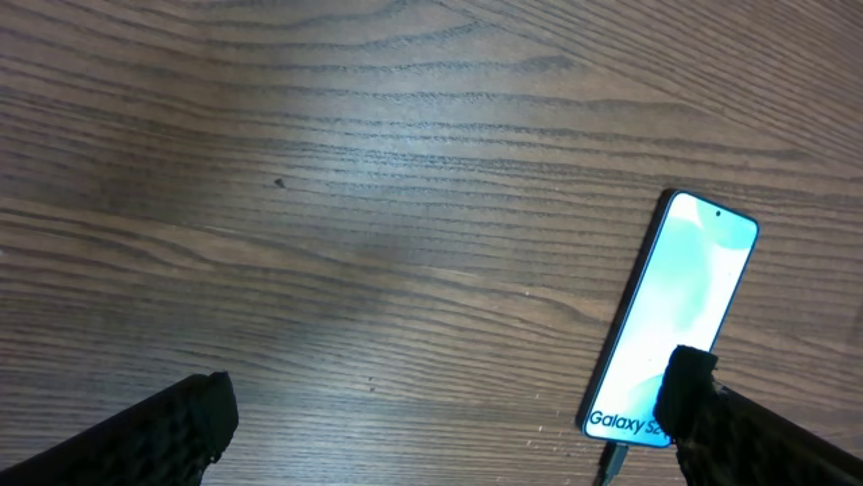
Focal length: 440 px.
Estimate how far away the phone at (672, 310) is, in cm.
26.6
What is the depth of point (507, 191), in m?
0.224
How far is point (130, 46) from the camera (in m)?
0.166
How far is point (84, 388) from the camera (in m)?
0.185
